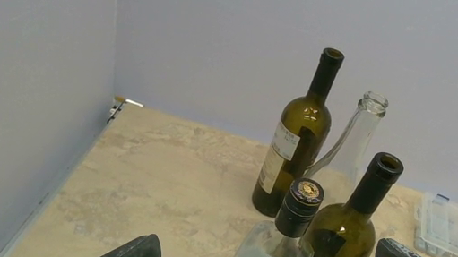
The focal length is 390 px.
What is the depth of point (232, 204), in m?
0.657
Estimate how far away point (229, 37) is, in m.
0.683
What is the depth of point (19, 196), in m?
0.535
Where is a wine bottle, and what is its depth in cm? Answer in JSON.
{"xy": [304, 125], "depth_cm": 54.6}
